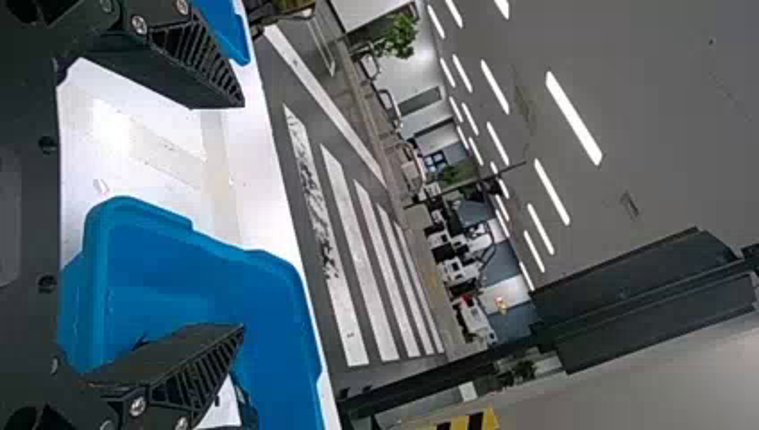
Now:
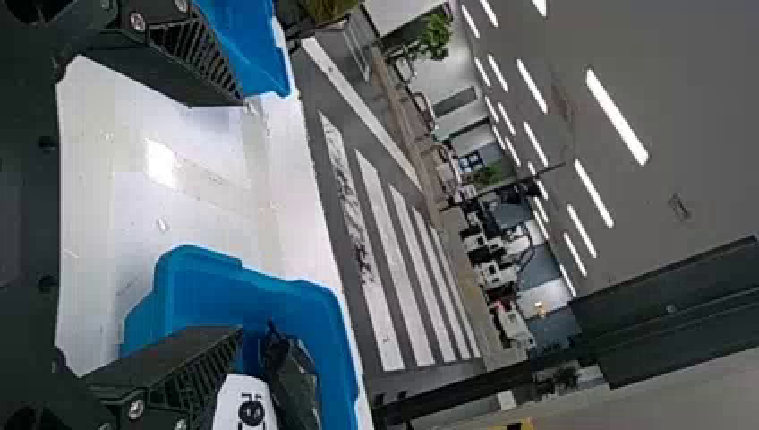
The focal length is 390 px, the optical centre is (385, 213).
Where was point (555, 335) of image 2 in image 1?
[516, 329]
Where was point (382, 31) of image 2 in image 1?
[348, 26]
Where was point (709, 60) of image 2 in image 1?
[657, 65]
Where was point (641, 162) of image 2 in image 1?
[596, 161]
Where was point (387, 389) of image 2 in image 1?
[351, 384]
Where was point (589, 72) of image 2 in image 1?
[549, 74]
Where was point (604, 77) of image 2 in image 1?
[562, 78]
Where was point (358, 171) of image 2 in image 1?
[323, 166]
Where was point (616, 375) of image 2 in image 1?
[574, 360]
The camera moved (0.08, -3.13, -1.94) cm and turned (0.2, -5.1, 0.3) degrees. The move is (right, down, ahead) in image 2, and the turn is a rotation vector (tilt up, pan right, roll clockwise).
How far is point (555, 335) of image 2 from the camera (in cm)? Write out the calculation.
In image 1: (516, 329)
Lens distortion: small
Without the rotation = (516, 329) rotated by (-0.2, 5.1, -0.3) degrees = (557, 334)
Parallax in x = 557 - 555 = 2 px, too small to triangulate
Estimated depth ≈ 1138.5 cm
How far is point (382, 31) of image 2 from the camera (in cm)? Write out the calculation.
In image 1: (348, 26)
Lens distortion: small
Without the rotation = (348, 26) rotated by (-0.2, 5.1, -0.3) degrees = (382, 29)
Parallax in y = 29 - 31 = -2 px, too small to triangulate
Estimated depth ≈ 794.5 cm
